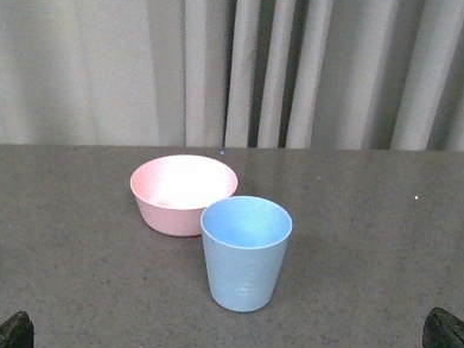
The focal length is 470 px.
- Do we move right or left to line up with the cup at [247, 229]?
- right
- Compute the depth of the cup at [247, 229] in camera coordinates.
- 0.437 meters
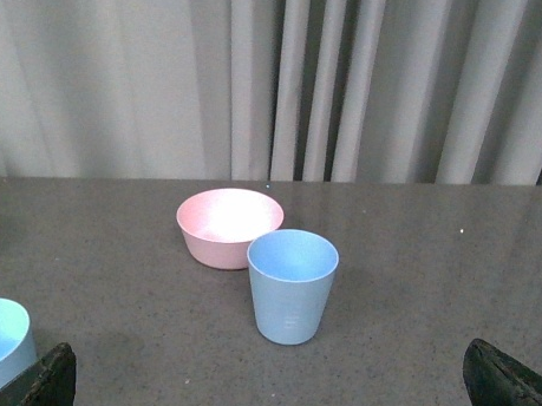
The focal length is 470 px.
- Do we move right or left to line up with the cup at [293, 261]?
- right
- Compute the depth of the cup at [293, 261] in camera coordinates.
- 0.436 meters
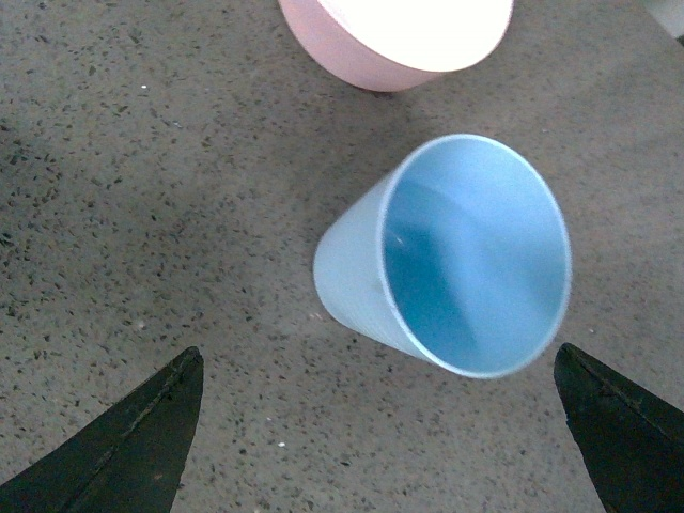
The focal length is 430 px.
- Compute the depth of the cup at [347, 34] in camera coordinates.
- 0.167 meters
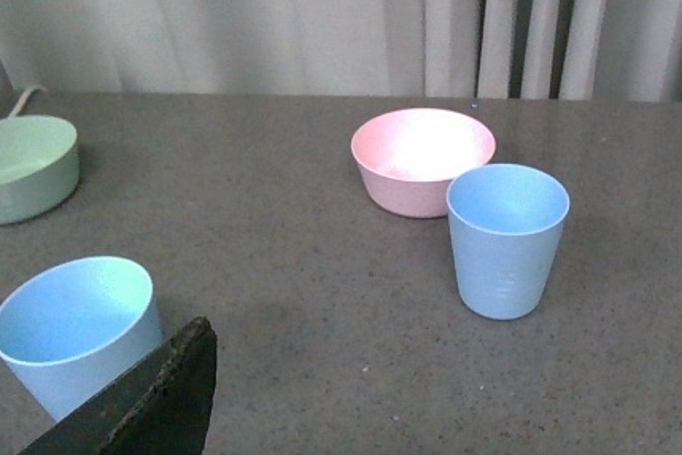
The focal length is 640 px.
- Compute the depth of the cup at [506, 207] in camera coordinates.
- 0.436 meters
